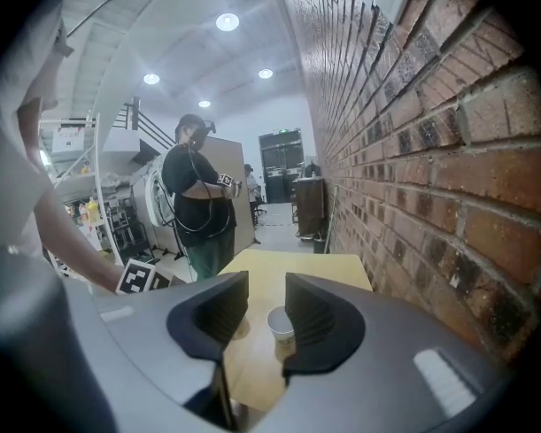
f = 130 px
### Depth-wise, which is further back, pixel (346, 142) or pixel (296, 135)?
pixel (296, 135)

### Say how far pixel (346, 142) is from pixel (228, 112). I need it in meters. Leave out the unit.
6.30

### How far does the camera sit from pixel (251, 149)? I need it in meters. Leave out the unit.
5.17

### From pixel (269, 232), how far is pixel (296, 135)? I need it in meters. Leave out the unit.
4.12

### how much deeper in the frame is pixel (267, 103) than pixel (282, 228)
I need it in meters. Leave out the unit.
1.35

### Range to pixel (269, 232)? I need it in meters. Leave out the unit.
2.94

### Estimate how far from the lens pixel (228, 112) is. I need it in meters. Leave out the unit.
4.75

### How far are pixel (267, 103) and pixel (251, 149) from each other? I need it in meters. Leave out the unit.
2.08

